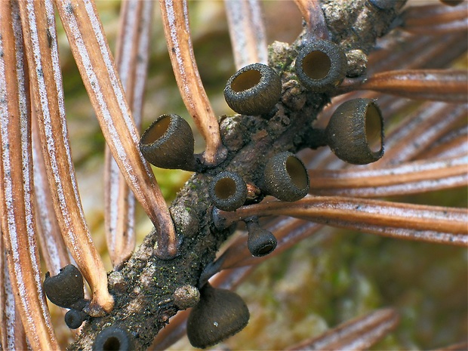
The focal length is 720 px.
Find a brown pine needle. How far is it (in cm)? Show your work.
Pixel: (46, 212)
Endpoints: (32, 114), (56, 274)
Apparent size = √((56 - 32)² + (274 - 114)²) = 162 px
Actual size ≈ 1.1 cm
Depth = focal length · actual size / apparent size = 720 · 1.1 / 162 = 4.9 cm
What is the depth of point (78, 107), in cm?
6.3
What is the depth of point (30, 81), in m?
0.042
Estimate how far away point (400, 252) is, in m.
0.065
